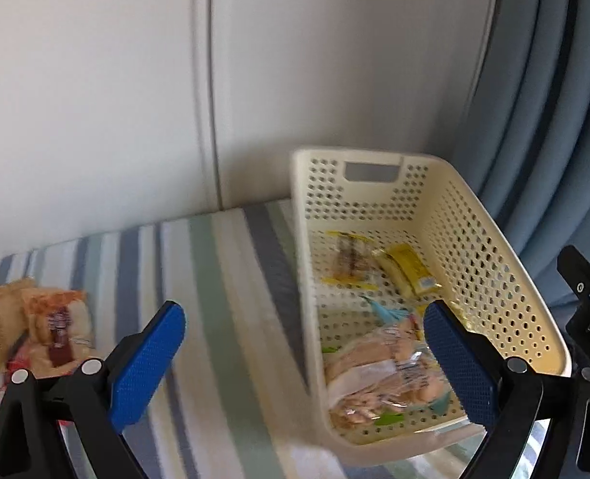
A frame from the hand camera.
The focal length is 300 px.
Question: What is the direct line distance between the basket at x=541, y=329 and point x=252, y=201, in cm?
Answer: 36.8

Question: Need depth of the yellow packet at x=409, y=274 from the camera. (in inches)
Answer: 12.1

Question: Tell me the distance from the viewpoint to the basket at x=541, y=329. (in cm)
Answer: 16.5

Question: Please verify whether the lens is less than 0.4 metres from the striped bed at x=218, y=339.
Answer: Yes.

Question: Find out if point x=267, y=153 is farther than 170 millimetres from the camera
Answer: Yes.

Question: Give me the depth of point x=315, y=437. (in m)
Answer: 0.197

